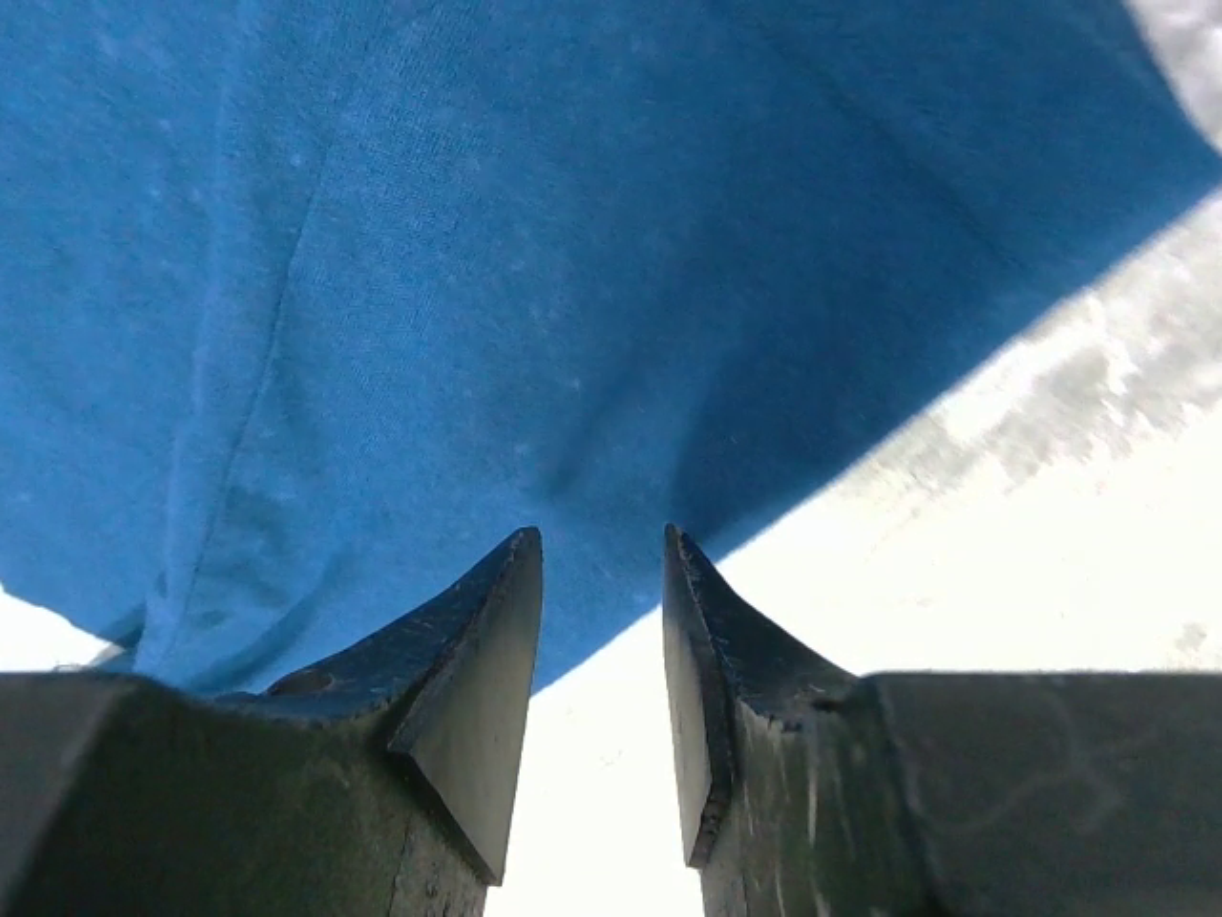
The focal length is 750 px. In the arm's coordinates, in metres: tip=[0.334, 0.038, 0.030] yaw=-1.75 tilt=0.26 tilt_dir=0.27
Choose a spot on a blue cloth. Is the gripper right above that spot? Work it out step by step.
Blue cloth: at (379, 285)
Where the gripper would land: (611, 491)
Error right in the picture ~ -0.042 m
Error up in the picture ~ 0.046 m
Picture right, in the arm's axes = (cos(yaw), sin(yaw)) = (cos(-1.75), sin(-1.75)) = (-0.178, -0.984)
Picture up, in the arm's axes = (-sin(yaw), cos(yaw)) = (0.984, -0.178)
Move = error right * picture right + error up * picture up = -0.042 * (-0.178, -0.984) + 0.046 * (0.984, -0.178) = (0.053, 0.033) m
Target = tip + move = (0.334, 0.038) + (0.053, 0.033) = (0.387, 0.071) m
Distance to move = sqrt(0.053**2 + 0.033**2) = 0.062 m
Lined up (within 0.02 m)? 0.062 >= 0.02, so no
